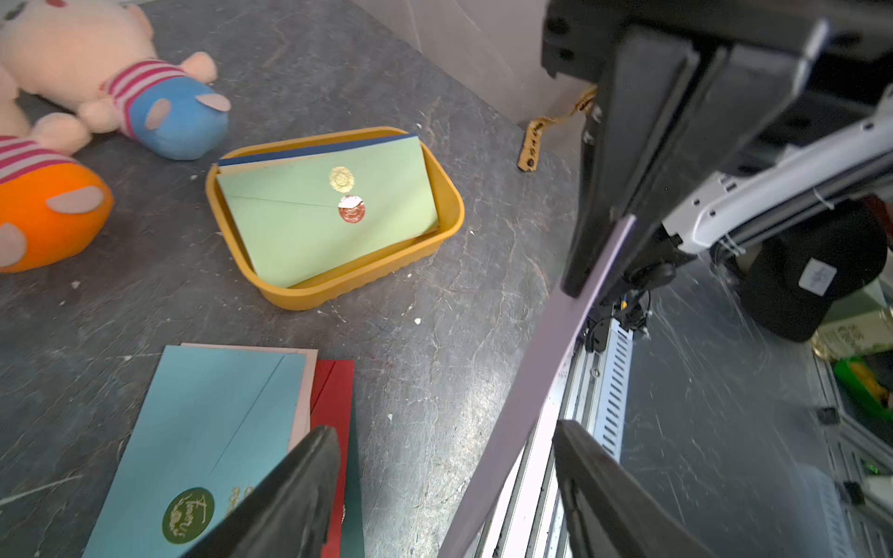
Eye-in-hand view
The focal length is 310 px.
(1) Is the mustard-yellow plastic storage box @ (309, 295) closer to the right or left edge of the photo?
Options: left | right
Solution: left
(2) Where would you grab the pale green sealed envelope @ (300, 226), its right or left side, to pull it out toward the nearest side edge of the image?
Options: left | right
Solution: left
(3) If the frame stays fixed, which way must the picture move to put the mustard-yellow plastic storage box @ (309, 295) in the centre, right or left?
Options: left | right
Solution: right
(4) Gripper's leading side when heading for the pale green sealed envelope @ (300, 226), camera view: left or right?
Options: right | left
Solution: left
